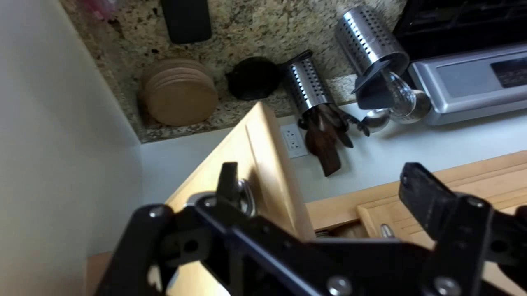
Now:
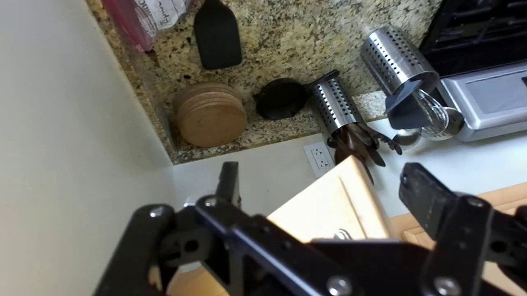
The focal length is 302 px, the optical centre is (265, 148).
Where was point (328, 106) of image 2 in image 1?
[301, 86]
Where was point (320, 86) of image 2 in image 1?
[294, 66]
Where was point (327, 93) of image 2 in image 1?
[300, 73]
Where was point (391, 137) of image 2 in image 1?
[360, 119]
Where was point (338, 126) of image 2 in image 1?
[309, 106]
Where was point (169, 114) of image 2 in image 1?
[137, 91]
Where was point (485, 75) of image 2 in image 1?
[456, 60]
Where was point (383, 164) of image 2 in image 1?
[351, 146]
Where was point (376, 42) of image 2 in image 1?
[350, 22]
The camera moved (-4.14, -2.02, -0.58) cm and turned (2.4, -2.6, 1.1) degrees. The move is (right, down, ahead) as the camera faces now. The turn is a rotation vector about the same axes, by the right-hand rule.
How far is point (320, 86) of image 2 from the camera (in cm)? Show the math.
Same point in image 1: (294, 66)
Lens distortion: small
With the camera's turn undone = (294, 66) rotated by (-2.4, 2.6, -1.1) degrees = (306, 78)
Shift in x = 306 − 320 = -14 px
Pixels from centre = 306 − 265 = 41 px
Depth = (focal length × move right − pixels from centre × move ahead) ÷ shift = (302 × (-4.14) − 41 × (-0.58)) ÷ (-14) = (-1250.28 − (-23.78)) ÷ (-14) = -1226.5 ÷ (-14) = 87.6 cm
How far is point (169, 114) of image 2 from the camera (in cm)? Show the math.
Same point in image 1: (137, 91)
Lens distortion: small
With the camera's turn undone = (137, 91) rotated by (-2.4, 2.6, -1.1) degrees = (153, 107)
Shift in x = 153 − 169 = -16 px
Pixels from centre = 153 − 265 = -112 px
Depth = (focal length × move right − pixels from centre × move ahead) ÷ shift = (302 × (-4.14) − (-112) × (-0.58)) ÷ (-16) = (-1250.28 − 64.96) ÷ (-16) = -1315.24 ÷ (-16) = 82.2 cm
